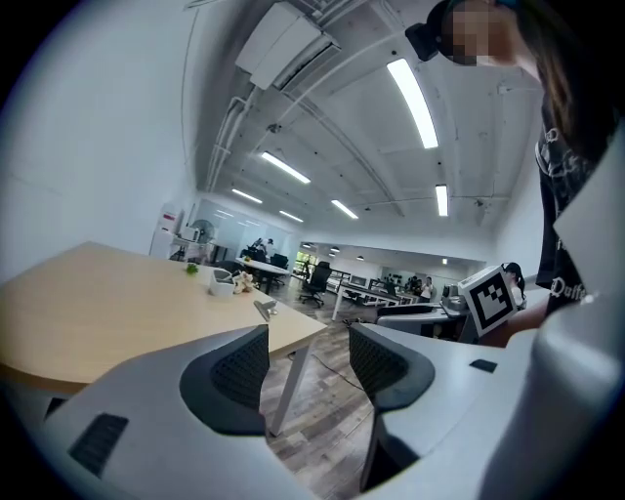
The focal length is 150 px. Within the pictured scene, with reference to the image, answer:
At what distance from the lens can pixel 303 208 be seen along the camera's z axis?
608.4 centimetres

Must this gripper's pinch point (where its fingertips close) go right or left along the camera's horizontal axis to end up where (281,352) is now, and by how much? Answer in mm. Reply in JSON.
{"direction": "left", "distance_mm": 89}

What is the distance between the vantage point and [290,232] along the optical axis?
590.1 centimetres

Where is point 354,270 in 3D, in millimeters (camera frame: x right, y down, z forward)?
(1721, 668, 5621)

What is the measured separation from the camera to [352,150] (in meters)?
2.657

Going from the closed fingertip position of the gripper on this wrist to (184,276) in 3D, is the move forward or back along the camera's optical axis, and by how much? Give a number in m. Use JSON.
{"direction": "forward", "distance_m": 0.508}

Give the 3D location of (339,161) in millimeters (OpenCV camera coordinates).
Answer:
(721, -2325, 3368)

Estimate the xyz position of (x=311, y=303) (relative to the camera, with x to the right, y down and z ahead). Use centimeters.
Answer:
(0.3, 131.7, 374.8)

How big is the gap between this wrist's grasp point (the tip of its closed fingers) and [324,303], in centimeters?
423.8

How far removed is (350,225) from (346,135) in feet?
11.909

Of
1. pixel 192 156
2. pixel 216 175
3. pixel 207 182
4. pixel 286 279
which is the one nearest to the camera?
pixel 192 156

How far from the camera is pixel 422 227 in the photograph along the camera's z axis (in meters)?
4.250

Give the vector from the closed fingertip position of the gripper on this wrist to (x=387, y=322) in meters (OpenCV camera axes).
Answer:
(0.103, 0.048, 0.079)

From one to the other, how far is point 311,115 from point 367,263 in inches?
195.60

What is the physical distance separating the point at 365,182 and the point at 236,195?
4647mm

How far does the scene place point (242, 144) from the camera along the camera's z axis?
3454 mm

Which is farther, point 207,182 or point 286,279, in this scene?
point 286,279

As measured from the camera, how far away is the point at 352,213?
14.667ft

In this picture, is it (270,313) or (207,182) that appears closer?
(270,313)

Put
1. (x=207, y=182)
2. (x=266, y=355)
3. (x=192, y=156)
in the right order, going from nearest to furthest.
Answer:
(x=266, y=355) < (x=192, y=156) < (x=207, y=182)

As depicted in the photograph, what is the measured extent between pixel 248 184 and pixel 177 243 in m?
3.890

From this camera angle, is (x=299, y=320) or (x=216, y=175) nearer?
(x=299, y=320)

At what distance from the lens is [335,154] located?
10.421 feet

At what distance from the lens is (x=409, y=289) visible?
4752mm

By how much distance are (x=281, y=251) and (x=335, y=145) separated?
13.456 ft

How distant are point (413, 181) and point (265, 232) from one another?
200.25 inches

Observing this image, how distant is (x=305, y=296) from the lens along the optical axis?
381.2 cm
